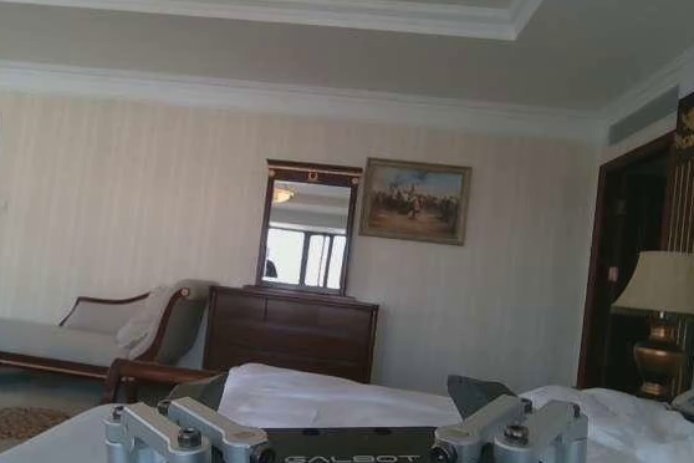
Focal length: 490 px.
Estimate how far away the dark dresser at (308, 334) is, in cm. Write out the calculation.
Actual size ≈ 111.9 cm
Endpoints: (208, 327), (373, 339)
Size in the image = √((373 - 208)² + (339 - 327)²) = 165 px
Depth = focal length · actual size / size in the image = 490 · 111.9 / 165 = 332.3 cm
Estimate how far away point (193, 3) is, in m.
2.850
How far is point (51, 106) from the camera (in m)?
3.950
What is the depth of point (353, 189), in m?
3.729
